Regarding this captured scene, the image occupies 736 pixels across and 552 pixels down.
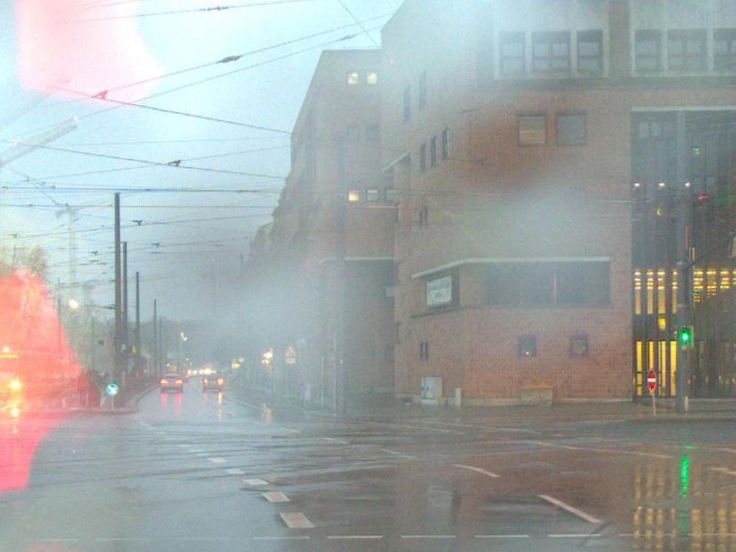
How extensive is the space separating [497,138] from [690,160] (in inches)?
353

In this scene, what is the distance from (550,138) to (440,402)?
13.4m

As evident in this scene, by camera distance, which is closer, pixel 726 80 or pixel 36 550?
pixel 36 550

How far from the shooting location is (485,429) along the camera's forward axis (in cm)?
6580

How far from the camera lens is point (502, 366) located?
65888mm

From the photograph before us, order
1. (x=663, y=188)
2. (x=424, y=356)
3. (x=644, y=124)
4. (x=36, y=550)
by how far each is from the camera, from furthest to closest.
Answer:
(x=424, y=356)
(x=644, y=124)
(x=663, y=188)
(x=36, y=550)

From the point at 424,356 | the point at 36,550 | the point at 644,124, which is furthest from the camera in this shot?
the point at 424,356

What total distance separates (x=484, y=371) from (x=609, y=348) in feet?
19.3

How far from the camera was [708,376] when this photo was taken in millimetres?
63587

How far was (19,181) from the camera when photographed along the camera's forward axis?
36.9 feet

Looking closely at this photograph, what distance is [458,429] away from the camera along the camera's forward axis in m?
66.2

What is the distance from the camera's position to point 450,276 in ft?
229

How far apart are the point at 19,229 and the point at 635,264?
56.8m

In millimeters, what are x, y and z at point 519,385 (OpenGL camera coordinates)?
(7041, -4821, -65772)

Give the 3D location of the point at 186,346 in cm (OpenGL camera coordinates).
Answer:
(-721, -269, -5777)

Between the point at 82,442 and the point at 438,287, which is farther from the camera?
the point at 438,287

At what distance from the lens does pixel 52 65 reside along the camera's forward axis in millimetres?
11176

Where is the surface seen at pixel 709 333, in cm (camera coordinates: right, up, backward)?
(1546, -249, -6384)

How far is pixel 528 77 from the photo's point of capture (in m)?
66.7

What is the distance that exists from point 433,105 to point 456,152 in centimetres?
554

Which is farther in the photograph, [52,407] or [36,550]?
[52,407]

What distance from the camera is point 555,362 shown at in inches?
2583

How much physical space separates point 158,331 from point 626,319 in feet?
70.9
